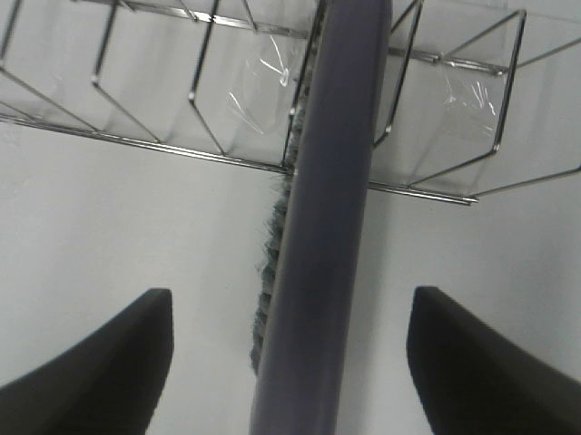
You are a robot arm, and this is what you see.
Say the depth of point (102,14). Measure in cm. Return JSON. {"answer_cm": 27.3}
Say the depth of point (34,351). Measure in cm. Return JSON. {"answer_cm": 26.2}
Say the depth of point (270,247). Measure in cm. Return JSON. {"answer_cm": 26.9}
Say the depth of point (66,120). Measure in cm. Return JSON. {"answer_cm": 26.9}
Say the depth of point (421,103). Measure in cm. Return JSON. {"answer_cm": 27.4}
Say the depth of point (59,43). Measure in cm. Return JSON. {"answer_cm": 27.1}
